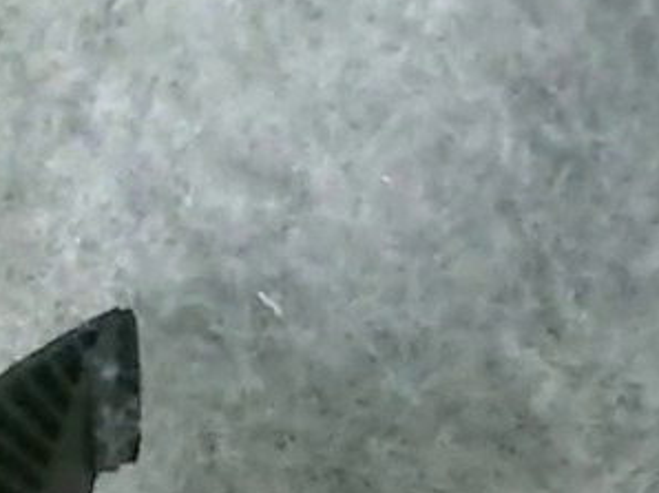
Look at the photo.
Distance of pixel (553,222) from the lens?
Approx. 13.4 cm

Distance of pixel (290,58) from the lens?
Approx. 12.0 cm

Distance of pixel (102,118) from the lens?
Approx. 11.7 cm

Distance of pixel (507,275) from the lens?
Approx. 13.5 cm

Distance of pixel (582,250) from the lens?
Approx. 13.7 cm

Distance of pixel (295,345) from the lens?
Approx. 13.1 cm

